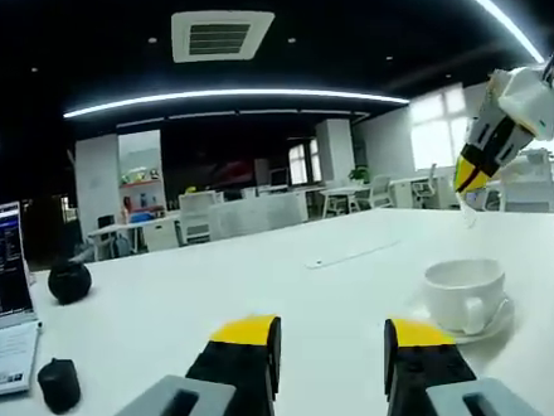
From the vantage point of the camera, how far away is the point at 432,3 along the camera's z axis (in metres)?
1.732

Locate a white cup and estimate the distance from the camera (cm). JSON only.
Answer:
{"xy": [465, 293], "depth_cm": 20.0}

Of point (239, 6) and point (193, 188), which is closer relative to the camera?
point (239, 6)

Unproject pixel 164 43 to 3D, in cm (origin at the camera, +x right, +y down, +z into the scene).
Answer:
(-128.1, -168.0, 224.4)

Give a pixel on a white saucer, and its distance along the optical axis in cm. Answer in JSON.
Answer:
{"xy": [501, 319], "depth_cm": 19.3}

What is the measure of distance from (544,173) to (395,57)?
2.760 m

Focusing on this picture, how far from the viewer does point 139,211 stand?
366.5 cm

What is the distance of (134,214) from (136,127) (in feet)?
7.594

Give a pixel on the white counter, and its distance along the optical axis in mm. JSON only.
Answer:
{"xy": [280, 291], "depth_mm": 492}

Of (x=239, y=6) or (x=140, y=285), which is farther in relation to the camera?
(x=239, y=6)

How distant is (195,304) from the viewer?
477mm

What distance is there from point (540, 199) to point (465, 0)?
83.55 inches

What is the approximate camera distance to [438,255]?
497 mm

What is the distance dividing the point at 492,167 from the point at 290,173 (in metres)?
5.670

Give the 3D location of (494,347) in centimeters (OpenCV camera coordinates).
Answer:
(21.8, 15.3, 18.0)

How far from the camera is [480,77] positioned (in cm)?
352.2

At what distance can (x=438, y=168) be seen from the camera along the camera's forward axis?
4.763 meters

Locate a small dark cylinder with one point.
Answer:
(69, 281)

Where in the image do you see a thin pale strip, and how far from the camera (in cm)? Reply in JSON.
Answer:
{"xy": [350, 252], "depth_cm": 66.4}

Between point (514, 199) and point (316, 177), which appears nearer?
point (514, 199)

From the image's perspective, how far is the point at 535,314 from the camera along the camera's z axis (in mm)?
188

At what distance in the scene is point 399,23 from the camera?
220.6 cm
